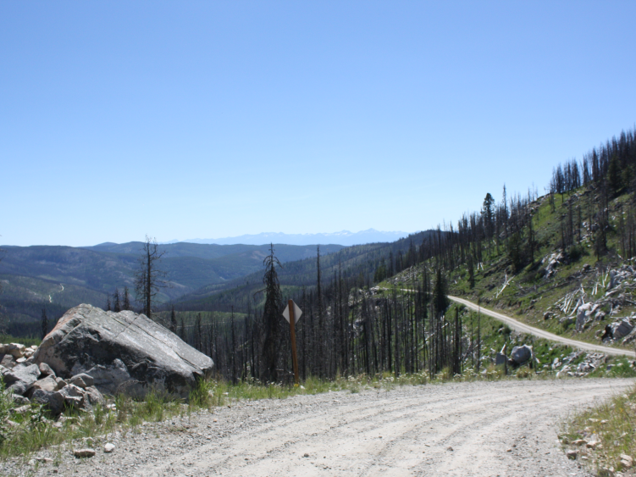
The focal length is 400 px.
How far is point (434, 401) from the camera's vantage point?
10683mm

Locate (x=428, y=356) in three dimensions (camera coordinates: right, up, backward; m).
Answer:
(20.40, -21.60, -72.34)

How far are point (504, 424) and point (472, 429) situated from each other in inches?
39.4

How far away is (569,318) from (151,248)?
5139 cm

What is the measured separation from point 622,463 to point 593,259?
76360mm

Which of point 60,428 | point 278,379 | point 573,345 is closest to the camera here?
point 60,428

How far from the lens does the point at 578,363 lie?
1541 inches

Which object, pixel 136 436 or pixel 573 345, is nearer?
pixel 136 436

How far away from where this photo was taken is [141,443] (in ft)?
22.9

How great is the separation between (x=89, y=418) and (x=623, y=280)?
60.3m

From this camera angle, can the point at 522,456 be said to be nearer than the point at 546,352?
Yes

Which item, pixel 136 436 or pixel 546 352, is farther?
pixel 546 352

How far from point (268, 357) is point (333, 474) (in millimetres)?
25100

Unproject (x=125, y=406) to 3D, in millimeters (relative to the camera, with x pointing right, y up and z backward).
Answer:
(-4088, -3585, -8694)

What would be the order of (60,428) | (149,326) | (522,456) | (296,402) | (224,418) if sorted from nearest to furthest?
(522,456)
(60,428)
(224,418)
(296,402)
(149,326)

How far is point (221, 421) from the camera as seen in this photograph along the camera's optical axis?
856 centimetres

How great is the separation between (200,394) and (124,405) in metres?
2.21

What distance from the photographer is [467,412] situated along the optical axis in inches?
369

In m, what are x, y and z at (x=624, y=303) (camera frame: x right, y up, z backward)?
(35.61, -7.60, -44.93)

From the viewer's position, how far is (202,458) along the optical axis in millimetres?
6262

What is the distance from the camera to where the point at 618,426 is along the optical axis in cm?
666

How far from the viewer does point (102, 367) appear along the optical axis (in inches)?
396

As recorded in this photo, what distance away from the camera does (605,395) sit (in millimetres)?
12119
